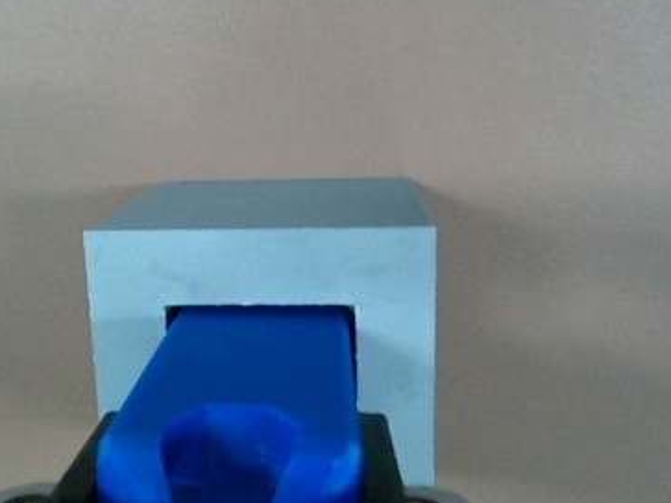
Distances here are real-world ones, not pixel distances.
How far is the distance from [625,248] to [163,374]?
0.18 m

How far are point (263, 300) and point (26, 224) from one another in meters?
0.13

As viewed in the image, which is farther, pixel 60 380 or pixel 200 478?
pixel 60 380

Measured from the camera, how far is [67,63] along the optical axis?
24.5cm

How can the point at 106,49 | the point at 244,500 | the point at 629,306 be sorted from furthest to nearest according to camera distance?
the point at 629,306, the point at 106,49, the point at 244,500

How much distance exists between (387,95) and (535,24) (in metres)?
0.06

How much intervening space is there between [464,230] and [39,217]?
15.7 centimetres

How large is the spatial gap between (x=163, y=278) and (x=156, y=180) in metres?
0.08

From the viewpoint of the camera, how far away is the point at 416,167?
25.4 cm

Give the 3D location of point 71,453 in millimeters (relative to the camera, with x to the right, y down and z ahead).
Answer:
(-105, 80, 284)

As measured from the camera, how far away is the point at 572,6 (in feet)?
0.79

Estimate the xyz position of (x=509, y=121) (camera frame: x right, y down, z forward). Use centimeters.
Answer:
(6.1, -4.6, 25.0)

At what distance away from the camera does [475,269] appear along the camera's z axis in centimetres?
26.4

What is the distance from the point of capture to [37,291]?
26.7cm

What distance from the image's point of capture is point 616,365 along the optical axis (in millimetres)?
273

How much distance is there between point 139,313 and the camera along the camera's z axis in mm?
185

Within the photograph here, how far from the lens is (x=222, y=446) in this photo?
0.14 m

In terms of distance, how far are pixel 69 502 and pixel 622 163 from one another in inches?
8.36

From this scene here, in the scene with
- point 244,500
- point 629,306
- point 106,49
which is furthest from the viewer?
point 629,306

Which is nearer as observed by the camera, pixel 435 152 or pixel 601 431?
pixel 435 152

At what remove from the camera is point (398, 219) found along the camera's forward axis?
0.19 meters

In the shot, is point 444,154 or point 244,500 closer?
point 244,500

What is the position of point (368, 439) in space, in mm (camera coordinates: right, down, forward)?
(6, 36, 141)
